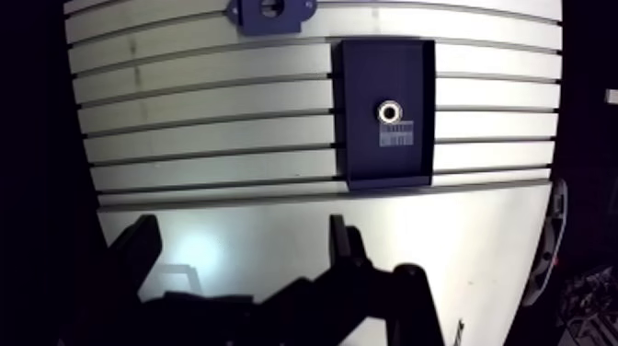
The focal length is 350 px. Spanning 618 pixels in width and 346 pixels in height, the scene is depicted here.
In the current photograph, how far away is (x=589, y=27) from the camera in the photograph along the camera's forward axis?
47.10 inches

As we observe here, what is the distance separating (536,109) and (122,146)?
67.2 centimetres

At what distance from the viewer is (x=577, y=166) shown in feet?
4.87

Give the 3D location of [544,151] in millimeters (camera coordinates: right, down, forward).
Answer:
(414, -54, 505)

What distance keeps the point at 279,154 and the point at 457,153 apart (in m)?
0.27

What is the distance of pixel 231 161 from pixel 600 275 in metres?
2.56

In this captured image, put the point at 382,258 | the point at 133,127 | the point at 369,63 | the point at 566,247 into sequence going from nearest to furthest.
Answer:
the point at 369,63 → the point at 133,127 → the point at 382,258 → the point at 566,247

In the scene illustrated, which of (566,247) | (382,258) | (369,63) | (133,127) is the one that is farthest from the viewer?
(566,247)

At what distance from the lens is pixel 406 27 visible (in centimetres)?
43.9

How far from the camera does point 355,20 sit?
1.431ft

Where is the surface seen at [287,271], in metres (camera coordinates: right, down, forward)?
(-0.029, 0.144, 0.564)

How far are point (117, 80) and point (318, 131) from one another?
0.31 m

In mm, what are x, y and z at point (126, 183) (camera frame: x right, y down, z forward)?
(-290, 2, 520)

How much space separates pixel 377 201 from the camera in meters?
0.52

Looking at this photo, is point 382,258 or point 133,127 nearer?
point 133,127

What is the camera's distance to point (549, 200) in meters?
0.54

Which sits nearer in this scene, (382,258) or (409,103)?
(409,103)

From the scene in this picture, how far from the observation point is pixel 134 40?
43.8 centimetres

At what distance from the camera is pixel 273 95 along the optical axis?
18.68 inches

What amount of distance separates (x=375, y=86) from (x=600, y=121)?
1767 millimetres

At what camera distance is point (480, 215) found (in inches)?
21.11

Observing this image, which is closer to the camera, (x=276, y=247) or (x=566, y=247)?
(x=276, y=247)

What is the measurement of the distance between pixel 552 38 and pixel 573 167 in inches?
58.41
